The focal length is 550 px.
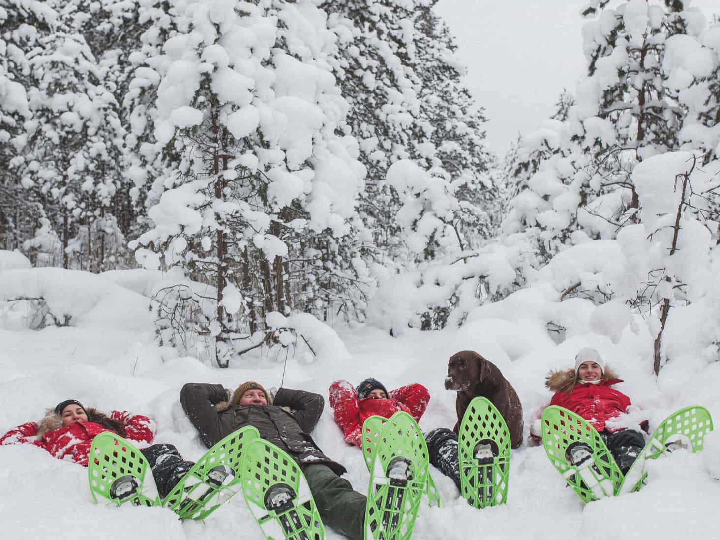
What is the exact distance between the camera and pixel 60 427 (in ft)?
11.7

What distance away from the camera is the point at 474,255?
25.5 feet

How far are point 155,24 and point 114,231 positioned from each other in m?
7.28

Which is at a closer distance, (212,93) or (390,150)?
(212,93)

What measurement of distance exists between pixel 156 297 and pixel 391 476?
4170 millimetres

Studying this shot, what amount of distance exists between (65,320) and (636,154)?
6.97m

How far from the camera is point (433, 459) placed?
3668 millimetres

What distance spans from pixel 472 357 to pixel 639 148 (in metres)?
3.77

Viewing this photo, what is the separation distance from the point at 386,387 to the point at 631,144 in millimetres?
3787

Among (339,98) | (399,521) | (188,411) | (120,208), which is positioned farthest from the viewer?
(120,208)

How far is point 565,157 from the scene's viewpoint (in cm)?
885

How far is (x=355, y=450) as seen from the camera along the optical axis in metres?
4.15

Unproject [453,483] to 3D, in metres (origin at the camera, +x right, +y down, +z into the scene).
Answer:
(0.56, 1.29, 3.40)

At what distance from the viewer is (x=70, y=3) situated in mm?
12382

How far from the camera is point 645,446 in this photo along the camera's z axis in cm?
298

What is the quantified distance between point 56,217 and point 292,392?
43.8ft

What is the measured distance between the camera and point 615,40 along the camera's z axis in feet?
20.4

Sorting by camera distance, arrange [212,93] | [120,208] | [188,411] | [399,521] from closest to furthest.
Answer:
1. [399,521]
2. [188,411]
3. [212,93]
4. [120,208]

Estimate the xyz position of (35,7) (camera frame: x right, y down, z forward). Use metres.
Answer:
(-6.84, -5.53, 11.20)

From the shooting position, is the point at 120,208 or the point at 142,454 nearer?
the point at 142,454

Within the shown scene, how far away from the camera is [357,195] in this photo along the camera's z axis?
8105 millimetres

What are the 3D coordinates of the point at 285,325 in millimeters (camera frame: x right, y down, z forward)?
(-831, 613, 6084)

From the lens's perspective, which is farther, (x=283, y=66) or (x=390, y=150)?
(x=390, y=150)
